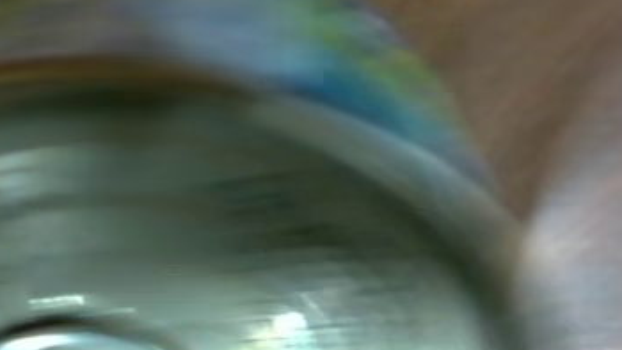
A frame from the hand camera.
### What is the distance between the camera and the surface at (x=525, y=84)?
7.6 cm

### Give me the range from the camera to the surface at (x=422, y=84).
7.5 cm

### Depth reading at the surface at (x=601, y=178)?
8.6 cm

